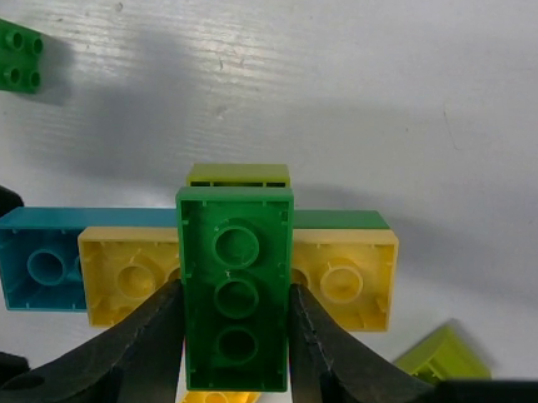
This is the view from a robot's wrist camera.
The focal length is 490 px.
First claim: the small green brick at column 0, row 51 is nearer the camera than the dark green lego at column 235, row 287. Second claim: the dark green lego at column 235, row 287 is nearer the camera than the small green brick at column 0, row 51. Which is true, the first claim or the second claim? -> The second claim.
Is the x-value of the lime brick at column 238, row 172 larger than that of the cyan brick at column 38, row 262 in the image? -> Yes.
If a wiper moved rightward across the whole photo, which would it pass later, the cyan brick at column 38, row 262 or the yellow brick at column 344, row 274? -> The yellow brick.
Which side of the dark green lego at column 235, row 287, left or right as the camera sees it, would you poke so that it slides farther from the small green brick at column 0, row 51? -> Left.
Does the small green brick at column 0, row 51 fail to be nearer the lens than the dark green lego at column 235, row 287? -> Yes.
